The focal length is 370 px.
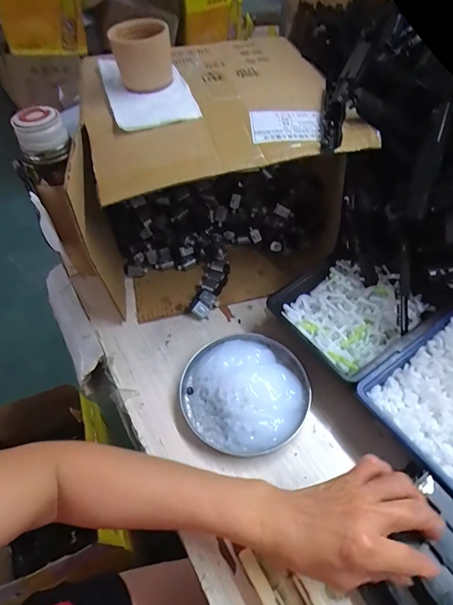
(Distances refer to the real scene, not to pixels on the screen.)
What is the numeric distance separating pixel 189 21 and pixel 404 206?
5.749 ft

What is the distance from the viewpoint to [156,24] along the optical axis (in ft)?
1.282

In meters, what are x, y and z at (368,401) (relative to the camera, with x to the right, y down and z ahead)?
(0.142, 0.099, 0.367)

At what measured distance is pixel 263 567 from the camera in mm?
322

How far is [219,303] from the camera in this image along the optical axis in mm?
510

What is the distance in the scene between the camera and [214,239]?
0.578 m

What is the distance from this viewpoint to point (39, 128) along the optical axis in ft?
1.308

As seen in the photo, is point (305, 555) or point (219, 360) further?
point (219, 360)

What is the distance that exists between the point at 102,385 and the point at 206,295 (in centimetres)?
18.7

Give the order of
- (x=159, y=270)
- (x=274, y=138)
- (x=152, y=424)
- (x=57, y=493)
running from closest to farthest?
1. (x=57, y=493)
2. (x=274, y=138)
3. (x=152, y=424)
4. (x=159, y=270)

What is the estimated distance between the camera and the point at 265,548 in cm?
26.6

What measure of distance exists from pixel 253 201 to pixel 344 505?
426mm

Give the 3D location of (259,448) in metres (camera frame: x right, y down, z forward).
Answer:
(0.035, 0.154, 0.387)

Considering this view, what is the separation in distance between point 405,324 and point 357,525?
0.759 feet

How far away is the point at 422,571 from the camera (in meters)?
0.259

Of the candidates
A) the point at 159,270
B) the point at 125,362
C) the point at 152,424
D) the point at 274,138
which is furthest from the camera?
the point at 159,270

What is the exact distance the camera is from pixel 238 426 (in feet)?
1.301

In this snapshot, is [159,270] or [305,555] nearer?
[305,555]

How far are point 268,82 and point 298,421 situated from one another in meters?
0.392

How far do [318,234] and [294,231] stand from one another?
38 mm

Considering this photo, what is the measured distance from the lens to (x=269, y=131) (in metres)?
0.376

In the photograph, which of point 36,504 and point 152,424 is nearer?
point 36,504

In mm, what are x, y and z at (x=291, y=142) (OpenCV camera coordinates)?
(66, -161, 369)
